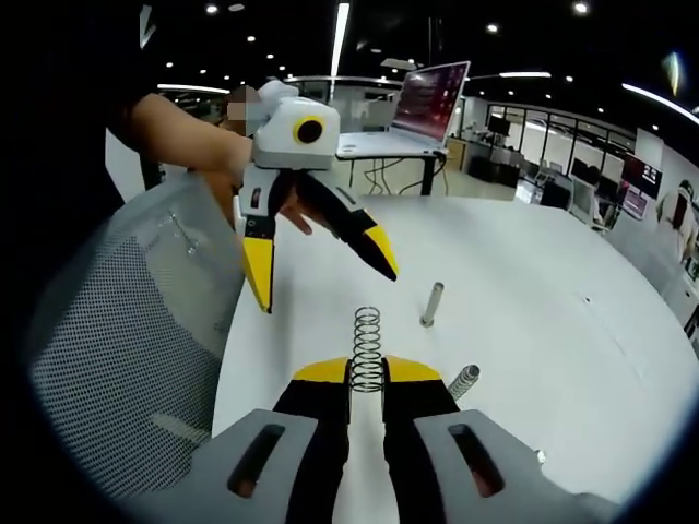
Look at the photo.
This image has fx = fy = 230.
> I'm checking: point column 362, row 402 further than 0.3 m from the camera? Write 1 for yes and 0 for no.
0
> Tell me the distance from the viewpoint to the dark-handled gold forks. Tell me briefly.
I can't tell, because I don't see any dark-handled gold forks.
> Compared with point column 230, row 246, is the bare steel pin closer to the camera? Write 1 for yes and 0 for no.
1
